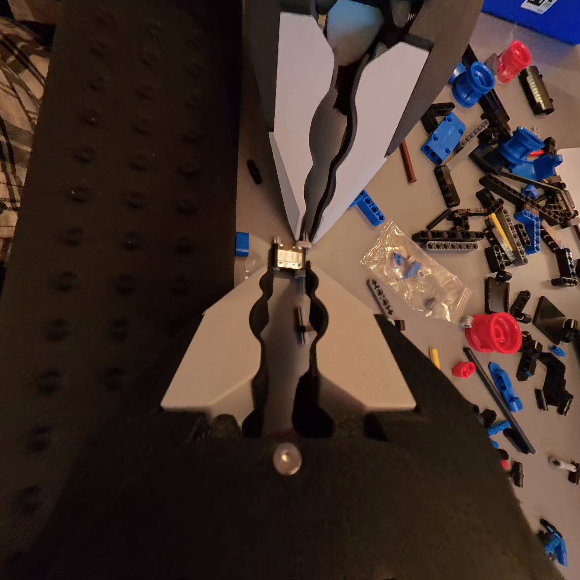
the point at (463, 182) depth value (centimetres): 22.9
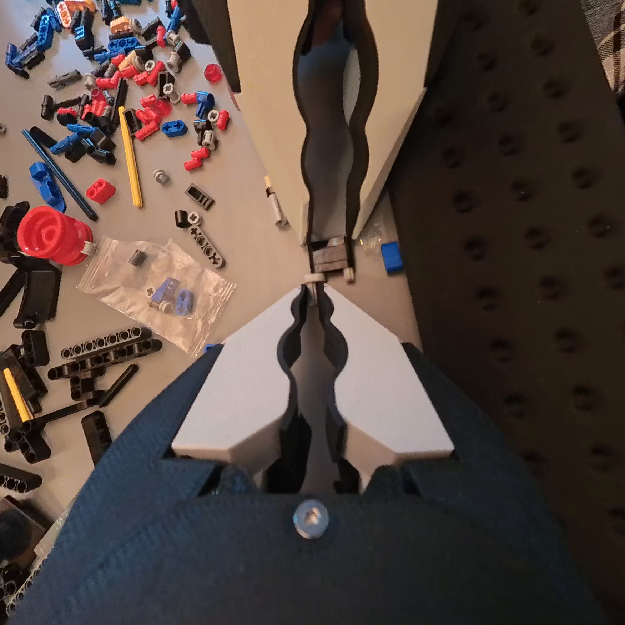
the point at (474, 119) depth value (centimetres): 13.1
